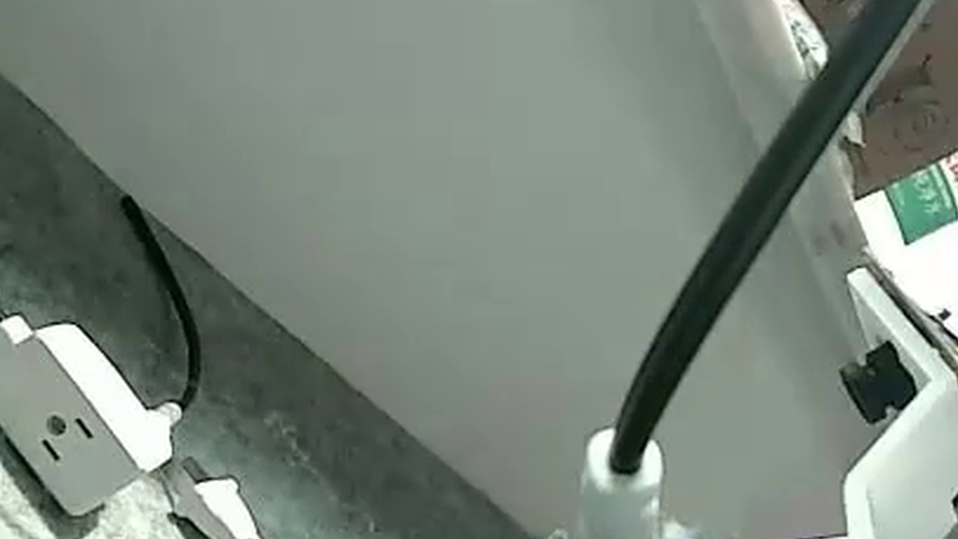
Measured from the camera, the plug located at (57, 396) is 31.5 cm away.
